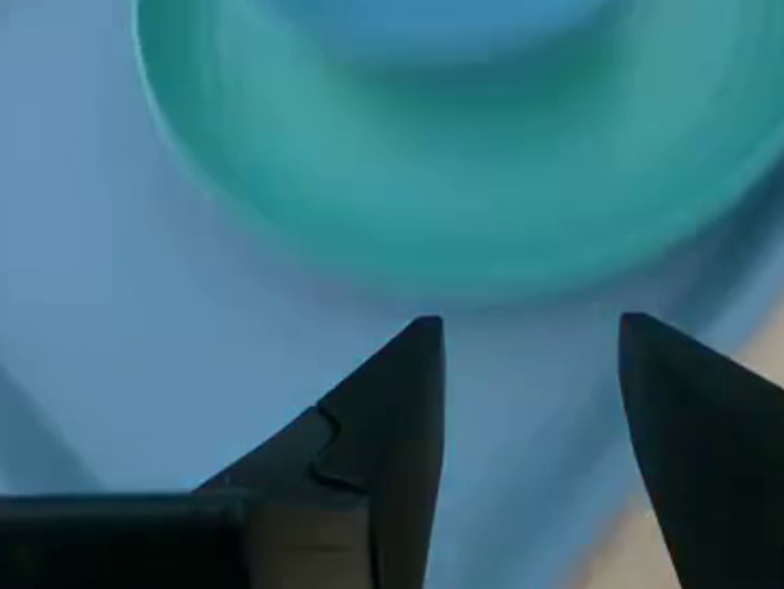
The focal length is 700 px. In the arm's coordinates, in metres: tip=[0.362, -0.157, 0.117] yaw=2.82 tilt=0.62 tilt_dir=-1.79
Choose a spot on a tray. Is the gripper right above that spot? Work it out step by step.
Tray: at (95, 336)
Where the gripper would land: (522, 375)
Offset right in the image ≈ -0.152 m
Offset up in the image ≈ 0.015 m
Image right, in the arm's axes = (cos(yaw), sin(yaw)) = (cos(2.82), sin(2.82)) = (-0.949, 0.316)
Image up, in the arm's axes = (-sin(yaw), cos(yaw)) = (-0.316, -0.949)
Move = offset right × image right + offset up × image up = -0.152 × (-0.949, 0.316) + 0.015 × (-0.316, -0.949) = (0.140, -0.062) m
New position = tip + move = (0.362, -0.157) + (0.140, -0.062) = (0.502, -0.219) m
Distance to move = √(0.140² + (-0.062)²) = 0.153 m
Lined up (within 0.02 m)? 0.153 ≥ 0.02, so no
